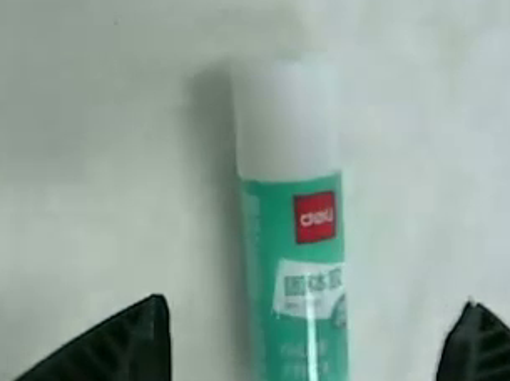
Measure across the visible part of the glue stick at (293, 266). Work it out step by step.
Real size: about 2.0 cm
Opposite edges: (246, 269), (342, 263)
Size in the image = sqrt((342 - 246)^2 + (269 - 263)^2) = 96 px
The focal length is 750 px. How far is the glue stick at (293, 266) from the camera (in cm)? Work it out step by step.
Depth = focal length * real size / size in the image = 750 * 2.0 / 96 = 15.6 cm
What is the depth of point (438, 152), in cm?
16.2
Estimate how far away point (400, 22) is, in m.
0.154
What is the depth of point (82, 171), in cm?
15.8
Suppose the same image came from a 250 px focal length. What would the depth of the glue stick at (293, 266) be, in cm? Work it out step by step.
Depth = focal length * real size / size in the image = 250 * 2.0 / 96 = 5.2 cm
